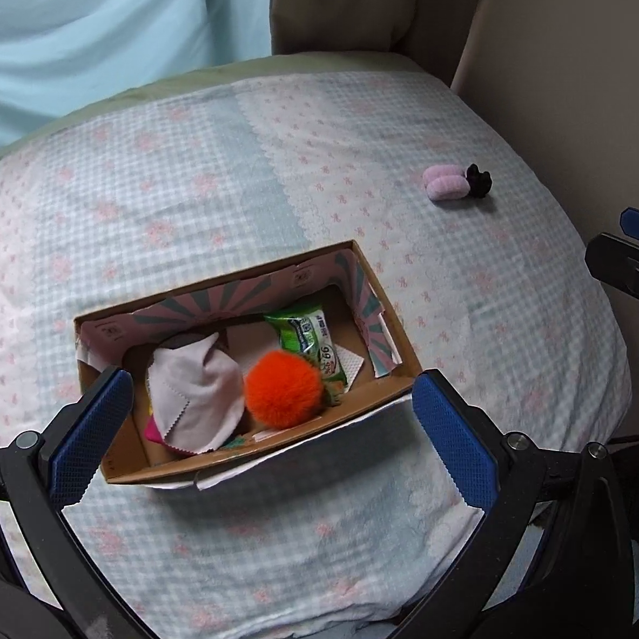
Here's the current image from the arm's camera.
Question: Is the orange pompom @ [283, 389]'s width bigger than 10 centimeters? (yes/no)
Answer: No

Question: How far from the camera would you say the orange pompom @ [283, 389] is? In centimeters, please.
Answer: The depth is 28.2 centimeters.

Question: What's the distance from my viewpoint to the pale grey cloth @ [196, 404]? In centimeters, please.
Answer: I'd estimate 30.7 centimeters.

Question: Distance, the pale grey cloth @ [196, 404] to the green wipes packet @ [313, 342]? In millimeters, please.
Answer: Somewhere around 138 millimeters.

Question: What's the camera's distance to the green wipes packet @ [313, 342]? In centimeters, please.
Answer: 34.6 centimeters or so.

